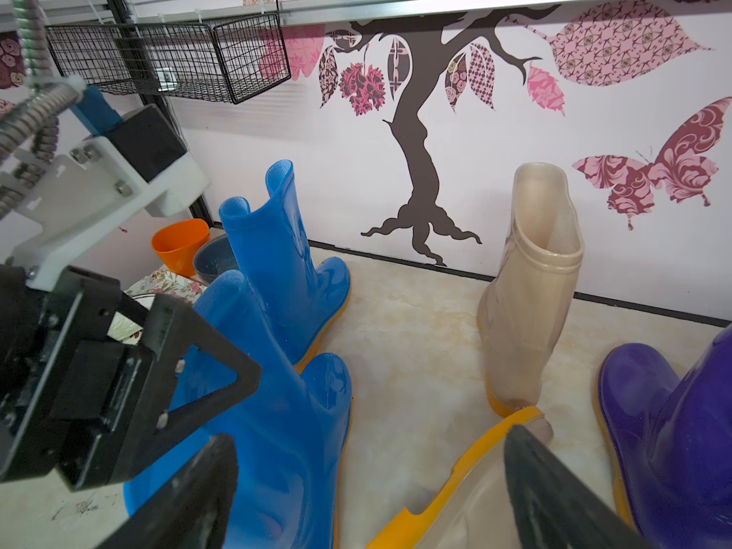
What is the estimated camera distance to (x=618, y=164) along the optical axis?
18.97 inches

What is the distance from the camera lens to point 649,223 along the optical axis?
20.11 inches

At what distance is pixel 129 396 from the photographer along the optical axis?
12.9 centimetres

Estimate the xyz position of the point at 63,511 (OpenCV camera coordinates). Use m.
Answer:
(-0.358, 0.261, 0.396)

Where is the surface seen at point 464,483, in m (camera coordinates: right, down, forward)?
(0.095, 0.187, 0.316)

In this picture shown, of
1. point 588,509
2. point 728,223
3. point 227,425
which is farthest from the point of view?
point 728,223

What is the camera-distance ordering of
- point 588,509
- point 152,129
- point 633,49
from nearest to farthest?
point 588,509
point 152,129
point 633,49

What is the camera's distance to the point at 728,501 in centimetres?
24.5

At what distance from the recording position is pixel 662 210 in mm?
494

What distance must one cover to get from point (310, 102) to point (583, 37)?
43.3 centimetres

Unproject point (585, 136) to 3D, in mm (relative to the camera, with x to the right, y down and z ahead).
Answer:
(330, -194, 475)

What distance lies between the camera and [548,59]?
1.437ft

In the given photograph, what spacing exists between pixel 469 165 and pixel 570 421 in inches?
15.41

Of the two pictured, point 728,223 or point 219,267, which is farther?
point 219,267

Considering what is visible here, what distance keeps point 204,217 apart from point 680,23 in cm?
95.2

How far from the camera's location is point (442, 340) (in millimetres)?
527

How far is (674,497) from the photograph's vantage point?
0.920 ft

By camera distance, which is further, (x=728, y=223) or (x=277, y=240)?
(x=728, y=223)

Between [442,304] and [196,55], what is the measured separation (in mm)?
626

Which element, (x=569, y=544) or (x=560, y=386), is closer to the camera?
(x=569, y=544)

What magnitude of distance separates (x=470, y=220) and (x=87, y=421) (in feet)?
1.956

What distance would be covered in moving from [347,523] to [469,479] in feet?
0.480

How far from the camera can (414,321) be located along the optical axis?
0.560 meters
